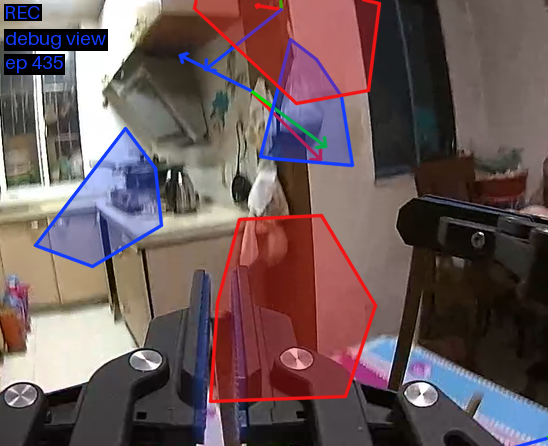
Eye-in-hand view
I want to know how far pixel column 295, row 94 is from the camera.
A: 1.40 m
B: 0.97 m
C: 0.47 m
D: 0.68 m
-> A
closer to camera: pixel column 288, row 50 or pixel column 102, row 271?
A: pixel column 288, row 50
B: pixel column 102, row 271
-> A
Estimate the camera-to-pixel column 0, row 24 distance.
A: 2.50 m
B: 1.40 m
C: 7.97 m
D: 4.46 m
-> A
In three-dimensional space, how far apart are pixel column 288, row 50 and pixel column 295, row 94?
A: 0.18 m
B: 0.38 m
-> A
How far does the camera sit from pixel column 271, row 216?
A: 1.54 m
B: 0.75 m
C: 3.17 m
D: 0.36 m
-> A
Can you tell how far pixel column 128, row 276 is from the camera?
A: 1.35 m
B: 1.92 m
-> B
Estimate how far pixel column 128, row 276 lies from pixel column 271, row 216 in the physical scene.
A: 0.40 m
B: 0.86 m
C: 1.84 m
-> B
